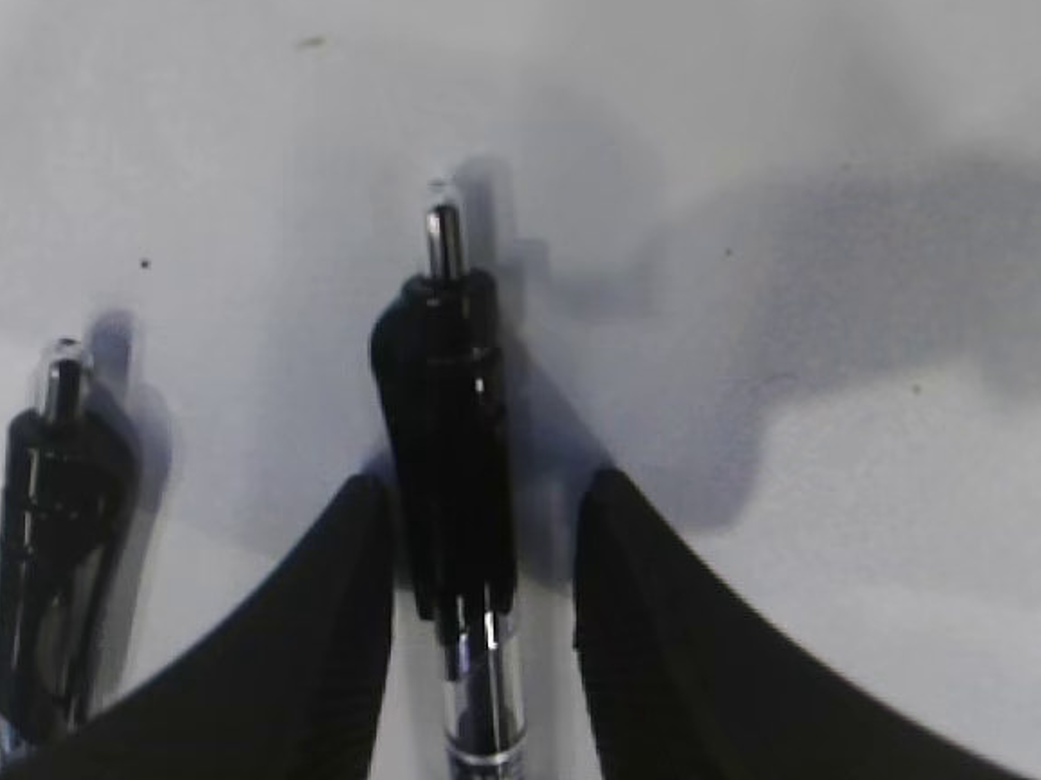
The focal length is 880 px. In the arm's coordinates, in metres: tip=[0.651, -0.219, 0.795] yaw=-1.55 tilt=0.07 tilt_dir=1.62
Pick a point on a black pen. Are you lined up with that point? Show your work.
Black pen: pixel (458, 512)
Where the gripper would land: (479, 499)
Error right in the picture ~ -0.002 m
Error up in the picture ~ 0.006 m
Picture right, in the arm's axes = (cos(yaw), sin(yaw)) = (cos(-1.55), sin(-1.55)) = (0.021, -1.000)
Picture up, in the arm's axes = (-sin(yaw), cos(yaw)) = (1.000, 0.021)
Move = error right * picture right + error up * picture up = -0.002 * (0.021, -1.000) + 0.006 * (1.000, 0.021) = (0.006, 0.002) m
Target = tip + move = (0.651, -0.219) + (0.006, 0.002) = (0.657, -0.217) m
Length of the move = sqrt(0.006**2 + 0.002**2) = 0.006 m
Lined up (within 0.02 m)? 0.006 < 0.02, so yes
